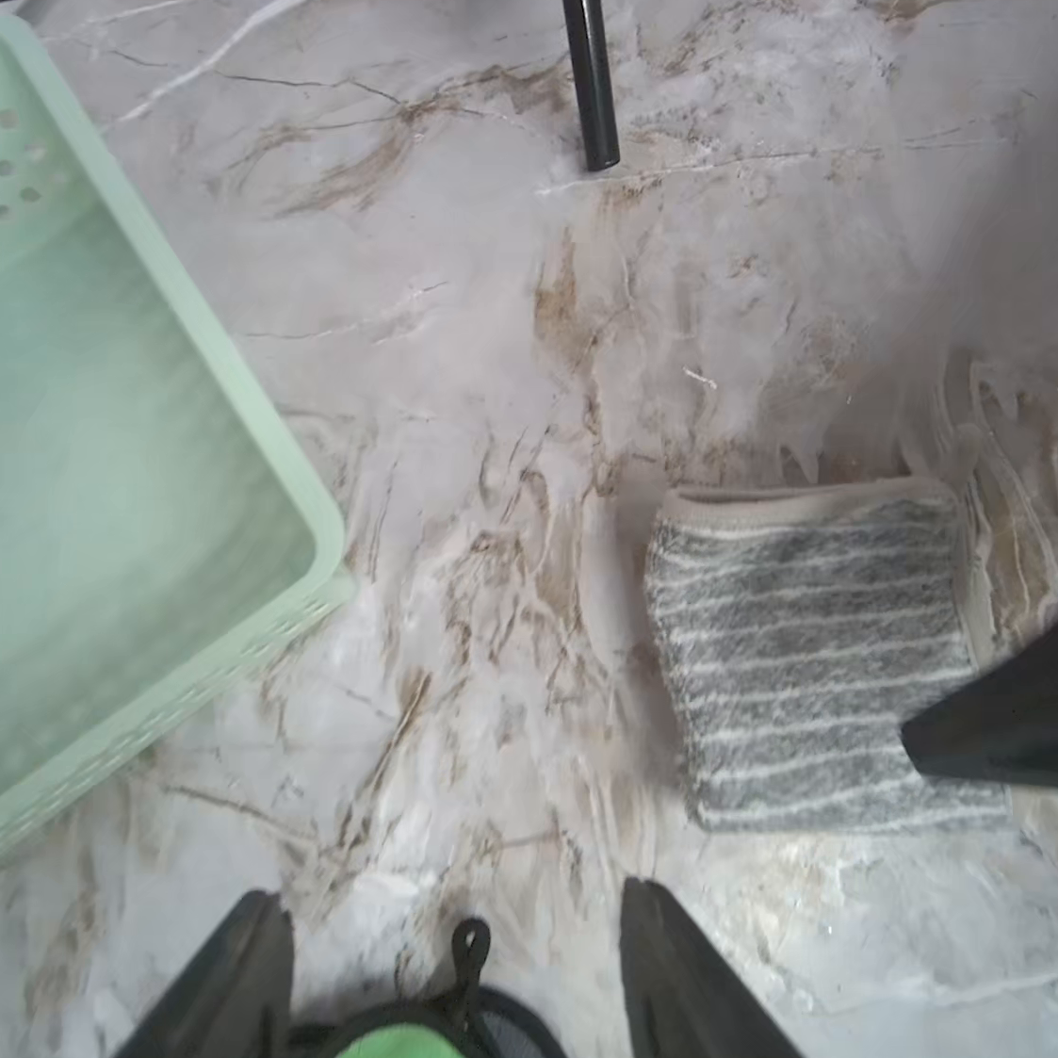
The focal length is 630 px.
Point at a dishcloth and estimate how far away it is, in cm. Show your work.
Location: (810, 644)
Edges: (661, 667), (971, 651)
Size in the image = √((971 - 661)² + (667 - 651)²) = 310 px
True size ≈ 13.0 cm
Distance = focal length × true size / size in the image = 630 × 13.0 / 310 = 26.4 cm
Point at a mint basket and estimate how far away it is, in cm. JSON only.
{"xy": [173, 296], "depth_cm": 21.6}
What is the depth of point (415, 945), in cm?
25.7
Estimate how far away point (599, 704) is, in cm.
26.9
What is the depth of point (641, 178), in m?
0.307
